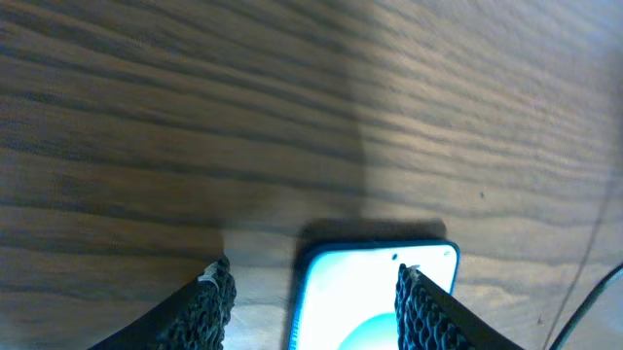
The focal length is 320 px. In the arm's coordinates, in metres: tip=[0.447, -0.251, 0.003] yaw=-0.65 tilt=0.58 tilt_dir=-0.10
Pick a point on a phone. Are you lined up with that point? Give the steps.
Phone: at (345, 315)
Spot straight below the gripper: (292, 269)
Error right in the picture ≈ 0.017 m
Error up in the picture ≈ -0.019 m
Picture right, in the arm's axes = (cos(yaw), sin(yaw)) = (cos(-0.65), sin(-0.65)) = (0.796, -0.605)
Picture up, in the arm's axes = (-sin(yaw), cos(yaw)) = (0.605, 0.796)
Move = error right × picture right + error up × picture up = 0.017 × (0.796, -0.605) + (-0.019) × (0.605, 0.796) = (0.002, -0.025) m
New position = tip + move = (0.447, -0.251) + (0.002, -0.025) = (0.449, -0.276) m
Length of the move = √(0.002² + (-0.025)²) = 0.025 m
Lined up (within 0.02 m)? 0.025 ≥ 0.02, so no
